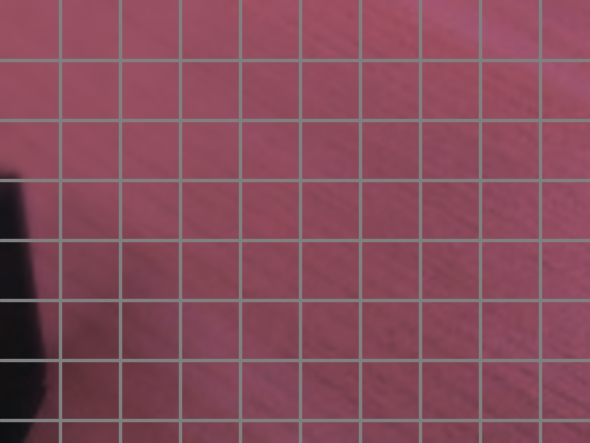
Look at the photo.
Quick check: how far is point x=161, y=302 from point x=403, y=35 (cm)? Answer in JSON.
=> {"result_cm": 4.4}
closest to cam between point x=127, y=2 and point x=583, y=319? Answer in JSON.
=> {"result": "point x=583, y=319"}
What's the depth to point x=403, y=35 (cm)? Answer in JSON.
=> {"result_cm": 11.3}
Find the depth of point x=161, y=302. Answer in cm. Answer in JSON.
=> {"result_cm": 10.3}
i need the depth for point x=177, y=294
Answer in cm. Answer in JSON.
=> {"result_cm": 10.3}
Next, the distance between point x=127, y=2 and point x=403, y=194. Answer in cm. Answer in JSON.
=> {"result_cm": 4.5}
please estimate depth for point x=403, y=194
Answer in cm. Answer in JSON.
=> {"result_cm": 10.5}
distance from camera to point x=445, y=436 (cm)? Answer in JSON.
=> {"result_cm": 9.4}
